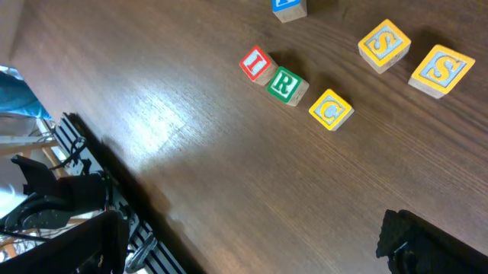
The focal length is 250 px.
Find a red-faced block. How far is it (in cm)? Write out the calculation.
Pixel: (258, 65)
Edge pixels: (249, 77), (268, 56)
Size in the image = sqrt((268 - 249)^2 + (77 - 56)^2) = 28 px
Actual size: about 3.2 cm
Depth = focal length * actual size / size in the image = 250 * 3.2 / 28 = 28.6 cm
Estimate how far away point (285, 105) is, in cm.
29.3
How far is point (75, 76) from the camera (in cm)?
51.2
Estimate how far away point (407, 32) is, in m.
0.234
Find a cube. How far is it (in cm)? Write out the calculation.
Pixel: (331, 109)
Edge pixels: (318, 99), (343, 121)
Size in the image = sqrt((343 - 318)^2 + (121 - 99)^2) = 33 px
Actual size: about 3.2 cm
Depth = focal length * actual size / size in the image = 250 * 3.2 / 33 = 24.2 cm
